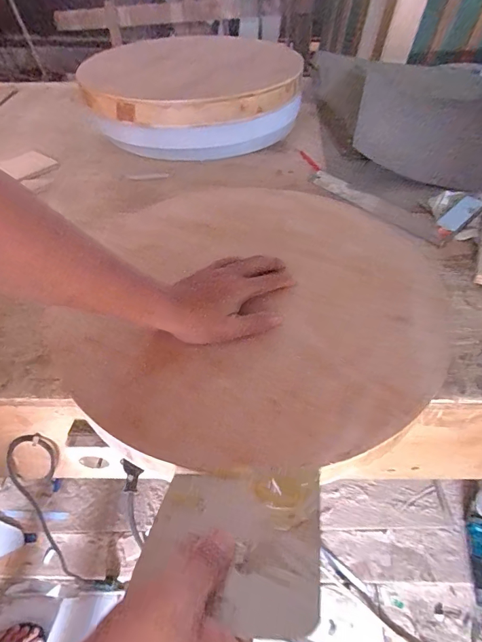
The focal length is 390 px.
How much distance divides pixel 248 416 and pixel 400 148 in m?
1.279

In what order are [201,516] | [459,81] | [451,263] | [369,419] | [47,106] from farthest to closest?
[47,106], [459,81], [451,263], [369,419], [201,516]

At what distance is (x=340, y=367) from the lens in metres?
0.429

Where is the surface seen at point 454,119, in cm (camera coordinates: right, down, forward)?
(62.6, -59.2, 115.3)

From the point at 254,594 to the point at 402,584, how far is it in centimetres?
96.3

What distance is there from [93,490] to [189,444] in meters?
0.942

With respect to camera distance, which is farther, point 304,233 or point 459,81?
point 459,81

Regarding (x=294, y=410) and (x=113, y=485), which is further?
(x=113, y=485)

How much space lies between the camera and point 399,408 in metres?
0.382

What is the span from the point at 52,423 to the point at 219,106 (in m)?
0.591

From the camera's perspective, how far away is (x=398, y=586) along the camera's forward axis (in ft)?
3.198

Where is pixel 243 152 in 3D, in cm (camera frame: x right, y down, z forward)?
(0.5, -36.1, 84.0)

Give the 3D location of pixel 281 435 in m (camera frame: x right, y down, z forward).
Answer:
(0.039, 0.110, 0.377)

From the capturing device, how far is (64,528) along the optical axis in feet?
3.558

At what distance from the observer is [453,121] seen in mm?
1153

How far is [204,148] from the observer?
78.6 centimetres

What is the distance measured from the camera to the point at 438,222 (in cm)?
63.8

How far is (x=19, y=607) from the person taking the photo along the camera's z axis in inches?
37.95

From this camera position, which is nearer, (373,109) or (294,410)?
(294,410)

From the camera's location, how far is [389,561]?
3.295ft

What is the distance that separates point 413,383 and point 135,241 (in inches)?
17.43

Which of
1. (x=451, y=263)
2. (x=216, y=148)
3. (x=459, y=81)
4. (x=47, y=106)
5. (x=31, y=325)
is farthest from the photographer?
(x=47, y=106)

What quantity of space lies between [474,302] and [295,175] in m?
0.459
